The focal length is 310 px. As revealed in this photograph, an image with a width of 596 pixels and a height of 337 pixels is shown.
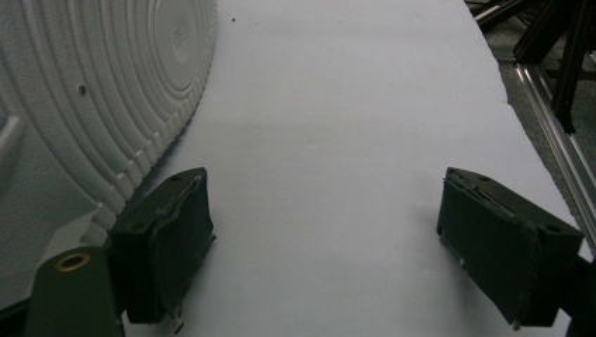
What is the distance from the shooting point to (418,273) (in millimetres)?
97

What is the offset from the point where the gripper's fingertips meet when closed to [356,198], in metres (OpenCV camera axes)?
(0.013, 0.005, -0.001)

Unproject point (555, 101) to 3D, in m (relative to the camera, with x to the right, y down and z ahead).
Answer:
(0.811, -0.208, 0.951)

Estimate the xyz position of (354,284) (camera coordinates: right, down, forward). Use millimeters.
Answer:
(18, 36, 95)

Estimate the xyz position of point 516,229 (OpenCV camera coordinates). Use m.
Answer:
(0.045, 0.013, 0.062)

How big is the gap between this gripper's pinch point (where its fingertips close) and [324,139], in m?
0.02

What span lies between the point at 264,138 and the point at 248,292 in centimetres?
6.1

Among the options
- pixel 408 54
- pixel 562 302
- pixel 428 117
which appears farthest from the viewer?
pixel 408 54

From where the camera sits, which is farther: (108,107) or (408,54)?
(408,54)

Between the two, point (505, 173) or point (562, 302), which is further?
point (505, 173)

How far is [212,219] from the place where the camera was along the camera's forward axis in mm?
107

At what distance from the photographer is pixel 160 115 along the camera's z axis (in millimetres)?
109

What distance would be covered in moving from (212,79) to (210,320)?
0.351 ft

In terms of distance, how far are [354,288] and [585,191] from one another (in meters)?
1.02

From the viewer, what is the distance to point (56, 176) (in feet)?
0.23

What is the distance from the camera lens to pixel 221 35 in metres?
0.17

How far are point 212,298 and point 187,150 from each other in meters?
0.06

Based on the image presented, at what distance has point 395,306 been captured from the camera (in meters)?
0.09

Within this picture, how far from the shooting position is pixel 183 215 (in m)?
0.07

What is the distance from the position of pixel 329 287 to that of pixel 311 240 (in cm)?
1.6

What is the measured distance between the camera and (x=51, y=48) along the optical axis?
0.209 ft

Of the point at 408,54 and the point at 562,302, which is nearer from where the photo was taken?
the point at 562,302

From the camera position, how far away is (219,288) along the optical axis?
9.4cm

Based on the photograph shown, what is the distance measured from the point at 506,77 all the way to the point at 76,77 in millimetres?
1286

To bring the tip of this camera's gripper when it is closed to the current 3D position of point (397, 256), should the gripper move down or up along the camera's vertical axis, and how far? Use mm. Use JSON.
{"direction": "down", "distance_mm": 22}

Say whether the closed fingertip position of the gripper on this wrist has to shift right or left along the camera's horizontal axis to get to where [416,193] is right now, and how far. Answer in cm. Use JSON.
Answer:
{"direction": "right", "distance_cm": 3.5}

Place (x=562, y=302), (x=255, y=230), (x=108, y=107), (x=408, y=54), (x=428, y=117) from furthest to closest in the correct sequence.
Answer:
(x=408, y=54), (x=428, y=117), (x=255, y=230), (x=108, y=107), (x=562, y=302)
